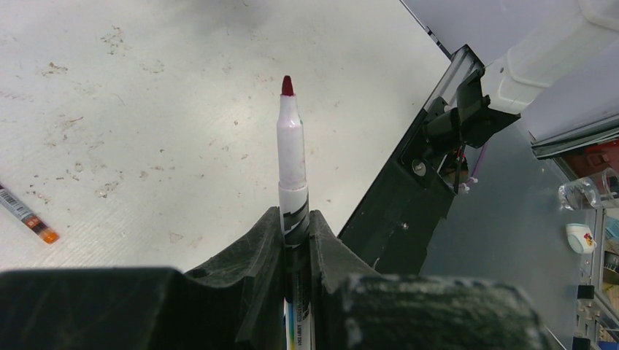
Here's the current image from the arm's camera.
Question: How far is the spot at pixel (385, 87) from me, looking through this camera (centimeters)?
Answer: 54.7cm

Question: What distance separates the spot at pixel (216, 200) from the camera (centimeters)?
Answer: 35.3cm

Question: closer one? the spot at pixel (536, 204) / the spot at pixel (394, 214)
Answer: The spot at pixel (394, 214)

Question: depth of the spot at pixel (578, 307)
(in centimeters)
Answer: 63.5cm

Question: Is the spot at pixel (371, 143) less than 31cm out from the lens?
Answer: No

Question: I want to know how far the spot at pixel (536, 204) is from the spot at pixel (371, 143). (in centimeters)
Answer: 44.3cm

Question: distance camera the spot at pixel (303, 205)
(in centimeters)
Answer: 10.4cm

